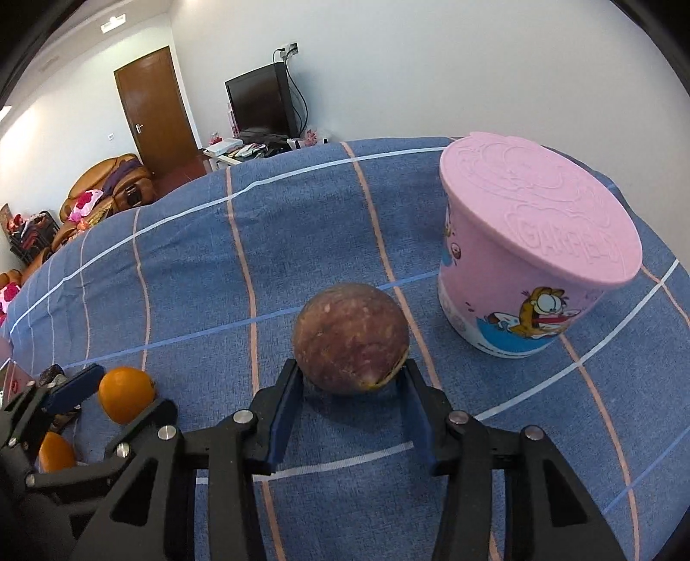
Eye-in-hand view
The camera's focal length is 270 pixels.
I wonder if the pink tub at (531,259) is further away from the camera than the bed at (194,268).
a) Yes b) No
b

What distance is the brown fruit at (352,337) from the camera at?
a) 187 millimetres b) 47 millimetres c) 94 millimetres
c

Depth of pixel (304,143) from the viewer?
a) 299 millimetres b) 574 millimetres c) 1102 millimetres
c

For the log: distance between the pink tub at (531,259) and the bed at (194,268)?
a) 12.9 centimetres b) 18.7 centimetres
b

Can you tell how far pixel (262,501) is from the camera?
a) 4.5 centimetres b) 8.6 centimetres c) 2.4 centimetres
b

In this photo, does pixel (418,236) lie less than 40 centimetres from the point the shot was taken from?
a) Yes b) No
a

